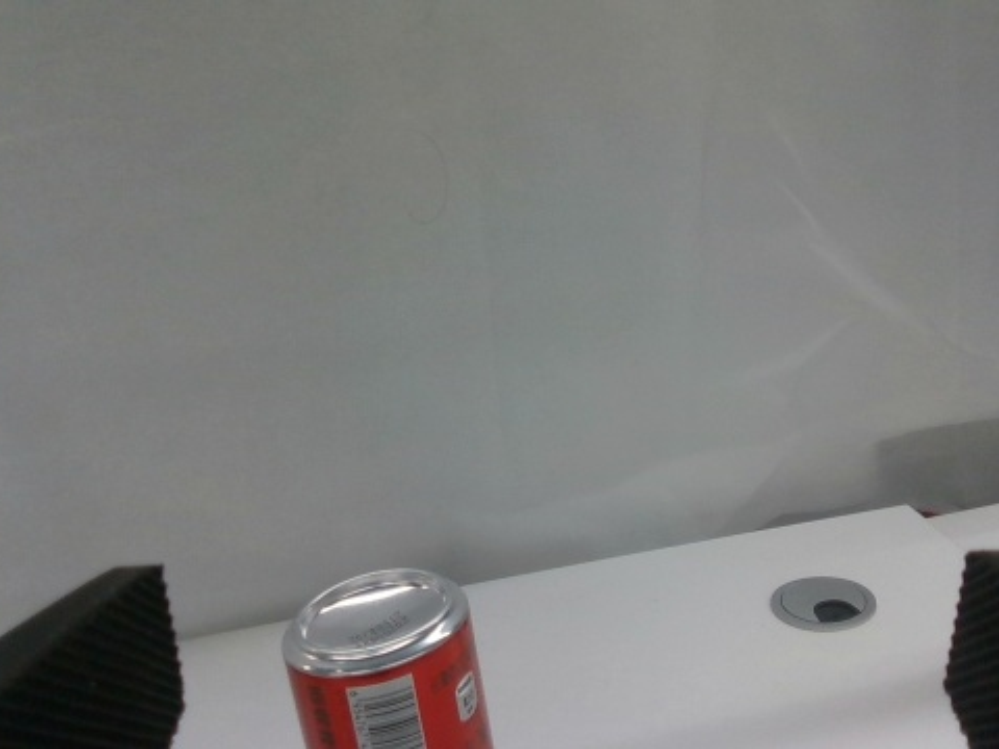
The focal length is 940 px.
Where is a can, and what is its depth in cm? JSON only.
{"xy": [379, 635], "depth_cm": 27.3}
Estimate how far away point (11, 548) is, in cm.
57.0
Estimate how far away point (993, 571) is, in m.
0.109
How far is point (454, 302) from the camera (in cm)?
59.0
